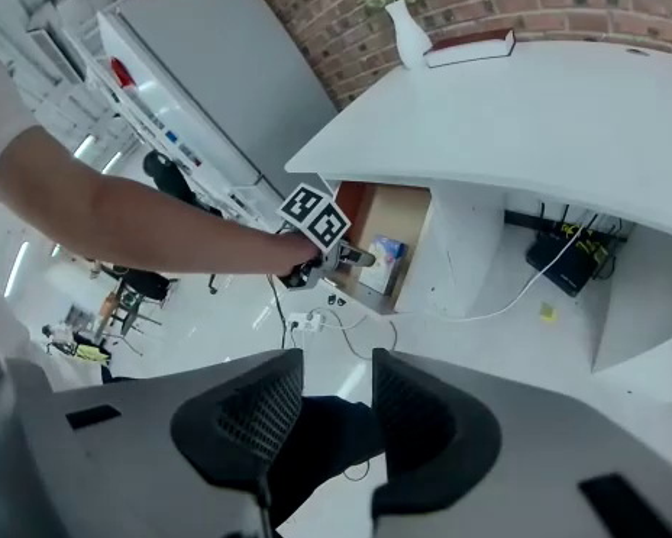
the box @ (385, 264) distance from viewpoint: 55.1 cm
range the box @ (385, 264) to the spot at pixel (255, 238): 34.4 cm
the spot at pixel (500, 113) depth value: 23.5 cm
